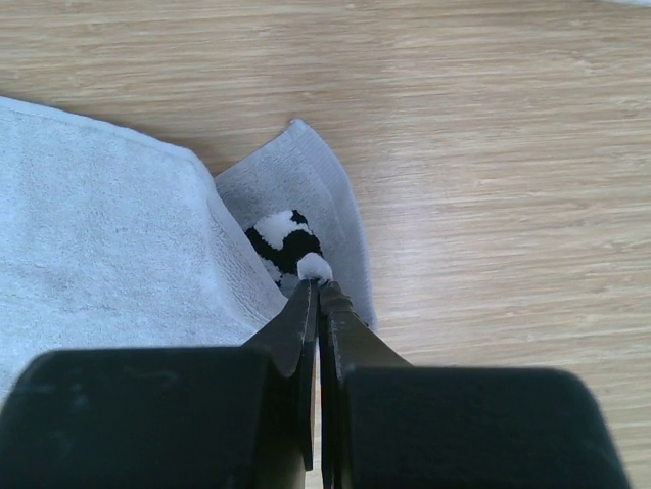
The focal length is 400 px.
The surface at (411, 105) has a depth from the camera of 25.6 centimetres.
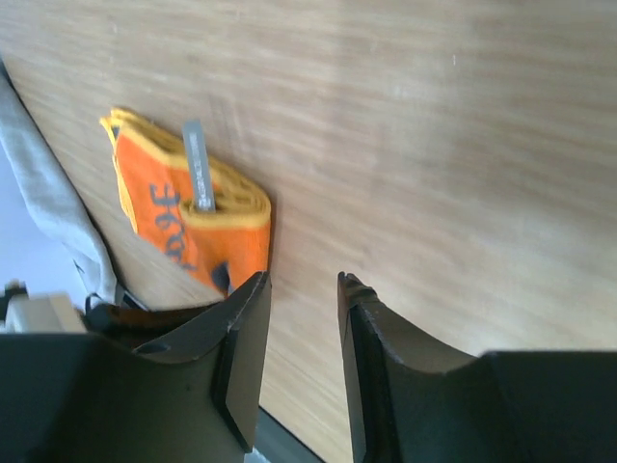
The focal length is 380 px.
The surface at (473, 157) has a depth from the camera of 15.1 centimetres.
